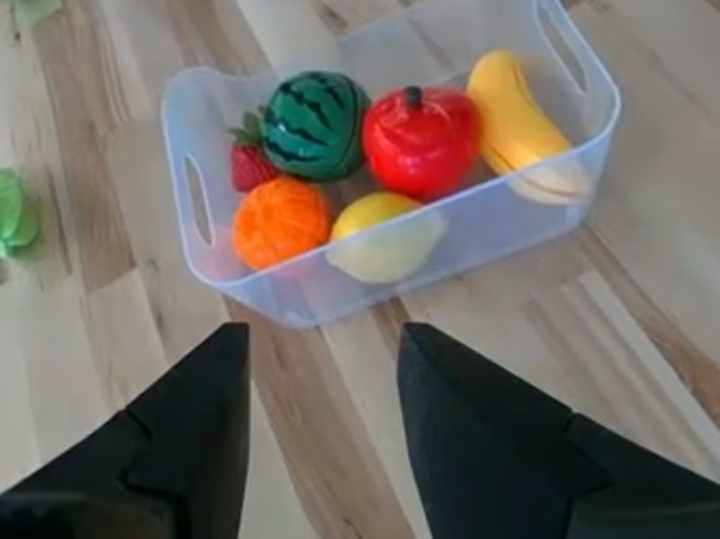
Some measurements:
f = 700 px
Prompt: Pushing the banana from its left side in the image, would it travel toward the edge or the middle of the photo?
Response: the edge

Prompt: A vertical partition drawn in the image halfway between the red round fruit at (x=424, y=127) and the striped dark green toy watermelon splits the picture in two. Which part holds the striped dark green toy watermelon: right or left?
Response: left

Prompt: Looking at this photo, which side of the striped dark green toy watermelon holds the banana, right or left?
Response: right

